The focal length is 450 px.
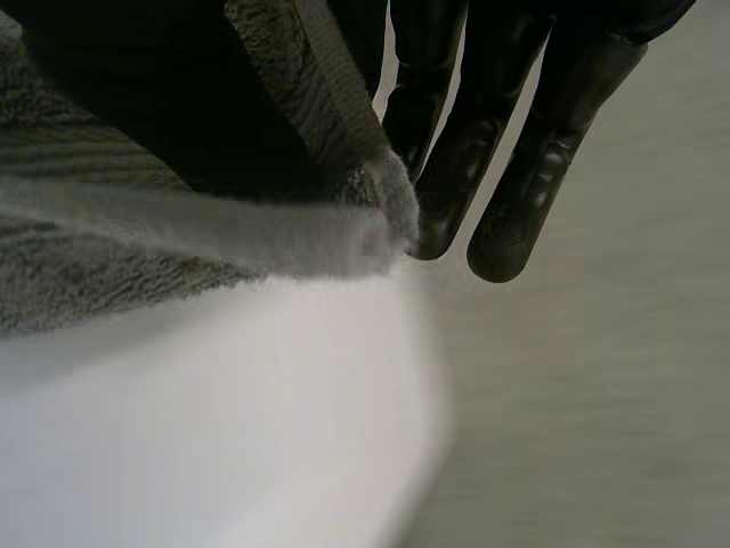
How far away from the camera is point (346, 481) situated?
0.41 metres

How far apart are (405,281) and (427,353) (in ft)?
0.31

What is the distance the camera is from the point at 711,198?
474 millimetres

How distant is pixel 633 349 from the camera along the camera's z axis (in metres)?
0.54

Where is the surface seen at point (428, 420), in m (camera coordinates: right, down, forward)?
(0.081, 0.181, 0.540)

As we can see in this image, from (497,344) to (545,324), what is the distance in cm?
7.1

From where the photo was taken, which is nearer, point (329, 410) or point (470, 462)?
point (329, 410)

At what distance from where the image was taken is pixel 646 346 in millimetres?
532

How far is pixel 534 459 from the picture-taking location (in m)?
0.63

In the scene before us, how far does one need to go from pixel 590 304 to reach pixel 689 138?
0.21 m

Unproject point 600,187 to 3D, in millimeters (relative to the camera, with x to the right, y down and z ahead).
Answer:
(280, -96, 522)

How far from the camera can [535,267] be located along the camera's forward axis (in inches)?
22.59

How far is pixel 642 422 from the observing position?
1.817ft

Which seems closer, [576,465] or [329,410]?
[329,410]

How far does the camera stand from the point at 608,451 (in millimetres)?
583

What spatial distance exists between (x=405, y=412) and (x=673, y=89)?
449 millimetres

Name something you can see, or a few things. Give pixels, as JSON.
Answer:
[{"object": "towel", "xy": [114, 264]}]
